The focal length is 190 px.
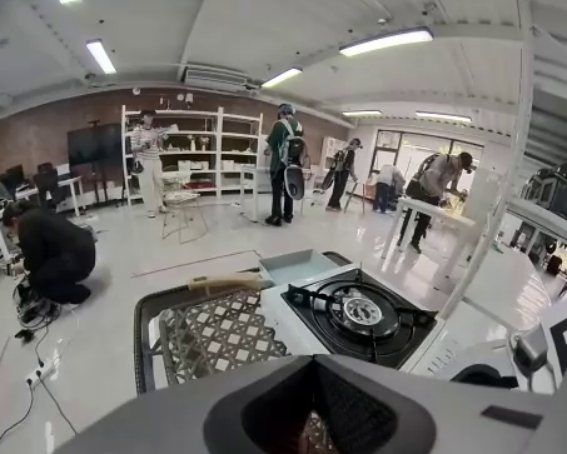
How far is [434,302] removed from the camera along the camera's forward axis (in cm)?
141.1

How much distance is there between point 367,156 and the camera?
5581mm

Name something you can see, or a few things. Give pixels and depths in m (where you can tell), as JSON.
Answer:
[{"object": "black burner", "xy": [359, 310], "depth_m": 0.290}, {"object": "mesh", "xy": [218, 333]}]

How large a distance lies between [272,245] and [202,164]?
312.5 centimetres

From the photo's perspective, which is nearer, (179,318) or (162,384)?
(162,384)

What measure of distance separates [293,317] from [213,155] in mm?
4769

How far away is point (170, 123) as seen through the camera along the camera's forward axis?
3.702 metres

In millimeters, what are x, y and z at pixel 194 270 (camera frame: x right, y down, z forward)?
(-821, 378, 1643)

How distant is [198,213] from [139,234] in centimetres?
107.6

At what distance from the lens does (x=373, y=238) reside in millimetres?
2825

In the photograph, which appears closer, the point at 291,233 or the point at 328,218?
the point at 291,233

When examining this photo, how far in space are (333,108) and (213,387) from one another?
21.213 ft

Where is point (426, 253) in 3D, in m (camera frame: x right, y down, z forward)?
(2.327, 0.362, 2.541)

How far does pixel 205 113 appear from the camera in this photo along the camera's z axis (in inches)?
153.44

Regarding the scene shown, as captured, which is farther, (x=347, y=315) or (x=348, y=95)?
(x=348, y=95)

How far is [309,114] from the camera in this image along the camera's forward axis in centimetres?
528.4

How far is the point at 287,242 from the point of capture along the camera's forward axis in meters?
2.383

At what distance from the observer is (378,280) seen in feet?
1.217
